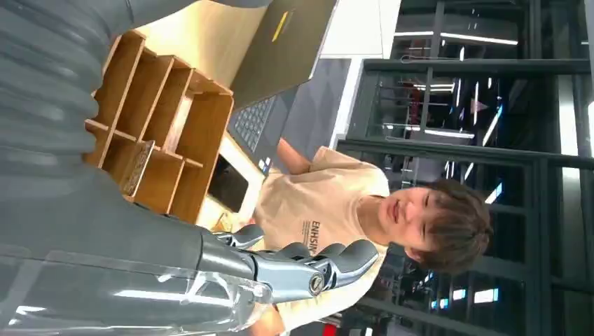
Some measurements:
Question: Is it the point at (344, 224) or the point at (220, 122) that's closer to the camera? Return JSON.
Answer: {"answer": "point at (220, 122)"}

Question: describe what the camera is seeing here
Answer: A sideways view of a person in a light printed T-shirt at a table with a laptop and a divided wooden tray, with a grey robot hand in the foreground and dark windows behind.

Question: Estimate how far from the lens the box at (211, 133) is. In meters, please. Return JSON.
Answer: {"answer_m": 0.37}

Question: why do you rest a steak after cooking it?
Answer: Resting lets the juices settle back into the meat so fewer run out when you cut it.

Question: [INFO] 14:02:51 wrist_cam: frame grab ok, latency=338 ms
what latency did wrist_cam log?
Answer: It logged a latency of 338 ms.

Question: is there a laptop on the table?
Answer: Yes, there's an open laptop on the table.

